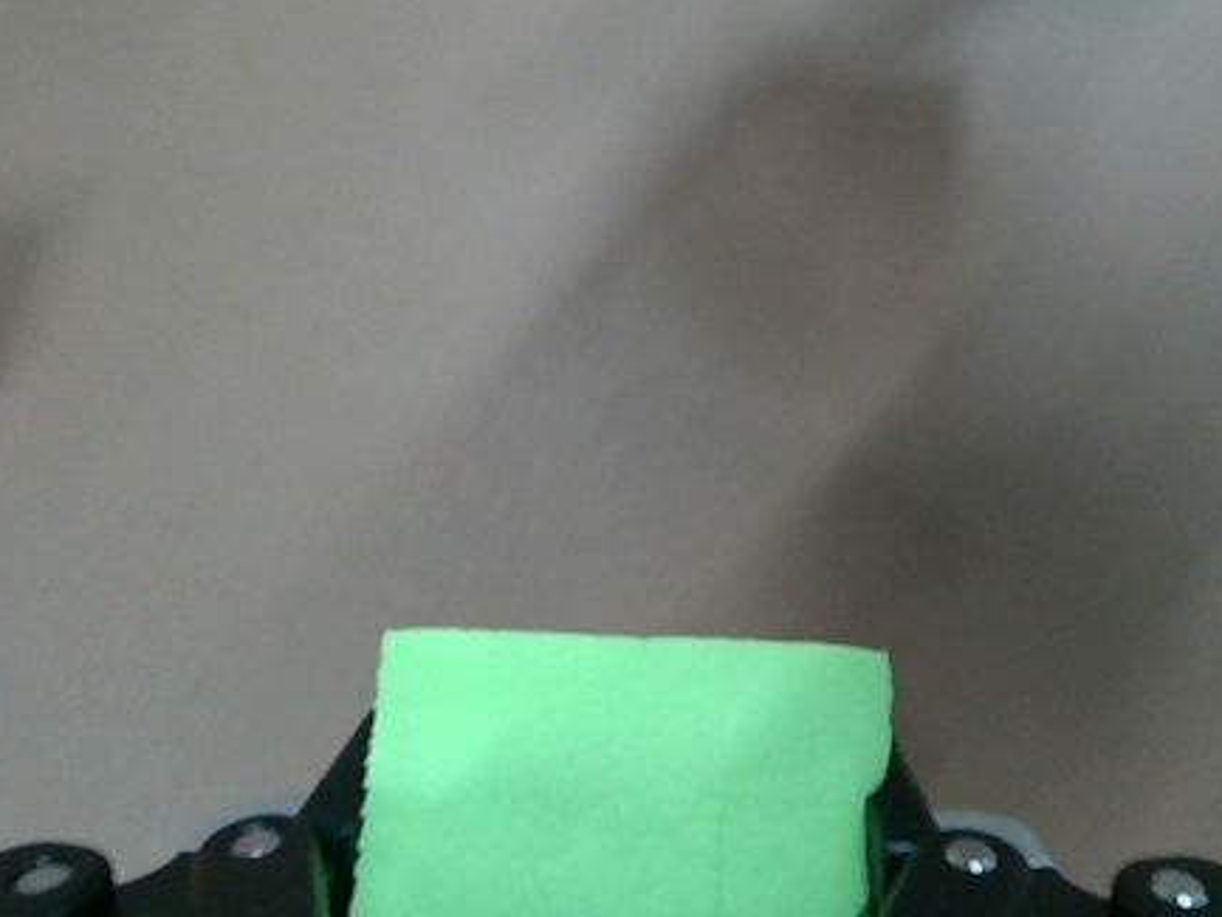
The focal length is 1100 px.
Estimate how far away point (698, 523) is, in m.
0.342
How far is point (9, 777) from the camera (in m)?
0.307
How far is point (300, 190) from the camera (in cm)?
36.2
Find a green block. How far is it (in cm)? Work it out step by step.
Pixel: (613, 833)
Edge pixels: (365, 828), (864, 846)
Span in pixels = sqrt((864 - 365)**2 + (846 - 828)**2) = 499 px
Real span ~ 5.5 cm
Depth = focal length * real span / span in pixels = 1100 * 5.5 / 499 = 12.1 cm
